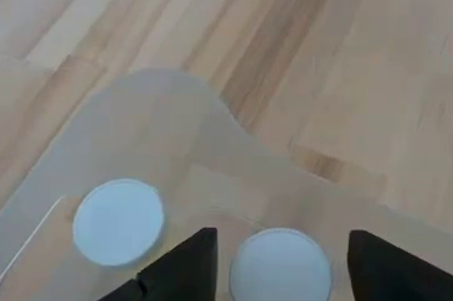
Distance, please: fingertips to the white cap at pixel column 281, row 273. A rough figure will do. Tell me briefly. About 18 mm.
